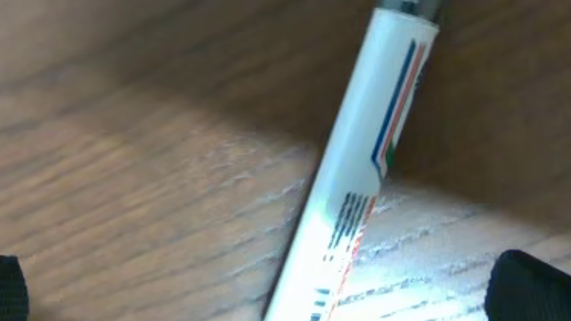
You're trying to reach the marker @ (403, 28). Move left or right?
Right.
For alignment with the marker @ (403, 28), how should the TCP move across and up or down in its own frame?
Right: 3.3 cm; up: 4.2 cm.
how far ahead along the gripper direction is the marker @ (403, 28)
About 3.5 cm.
